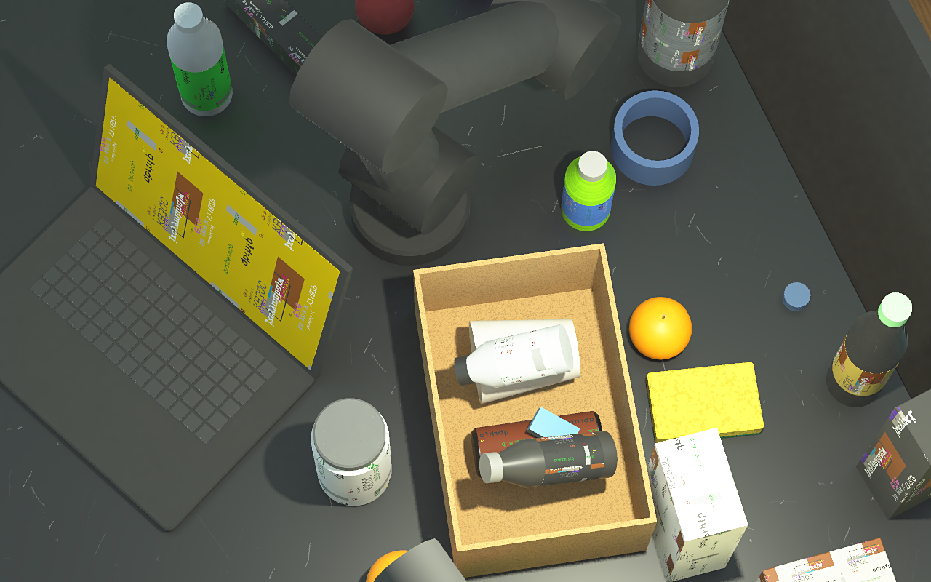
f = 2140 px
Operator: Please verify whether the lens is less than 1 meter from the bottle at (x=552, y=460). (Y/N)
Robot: N
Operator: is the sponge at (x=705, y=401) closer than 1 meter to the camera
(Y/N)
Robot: N
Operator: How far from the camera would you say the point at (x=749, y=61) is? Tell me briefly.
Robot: Looks like 2.80 meters.
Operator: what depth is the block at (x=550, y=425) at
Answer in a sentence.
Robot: It's 2.20 meters away.
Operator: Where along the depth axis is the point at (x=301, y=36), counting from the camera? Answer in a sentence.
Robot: That's 2.39 meters.
